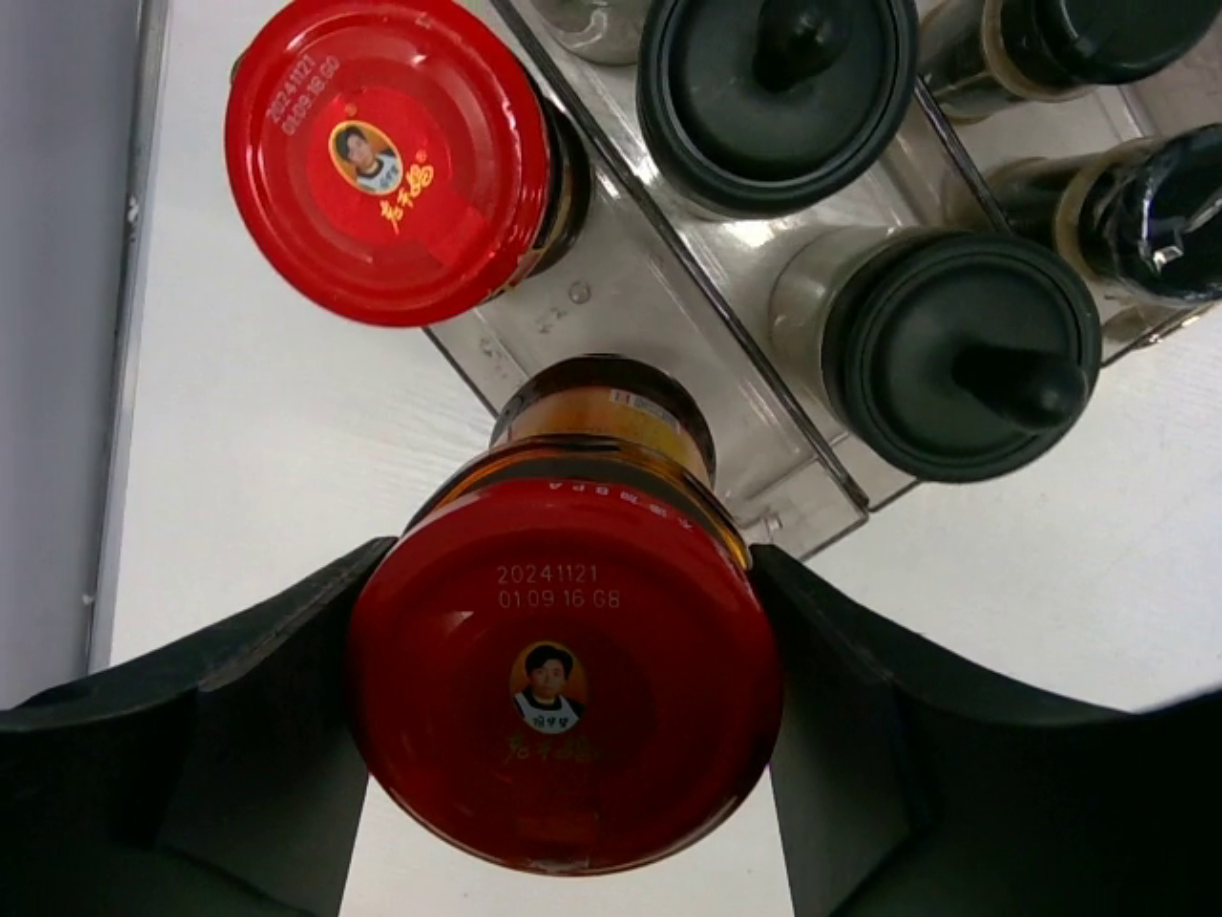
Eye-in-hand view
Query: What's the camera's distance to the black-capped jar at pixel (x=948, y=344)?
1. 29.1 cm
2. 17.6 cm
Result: 2
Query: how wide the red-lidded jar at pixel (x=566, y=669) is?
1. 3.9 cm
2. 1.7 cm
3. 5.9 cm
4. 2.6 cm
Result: 3
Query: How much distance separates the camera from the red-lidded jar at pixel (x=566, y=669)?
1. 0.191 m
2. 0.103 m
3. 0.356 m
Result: 2
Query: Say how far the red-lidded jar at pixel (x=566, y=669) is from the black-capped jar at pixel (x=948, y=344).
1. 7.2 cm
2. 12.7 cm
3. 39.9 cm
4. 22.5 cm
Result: 2
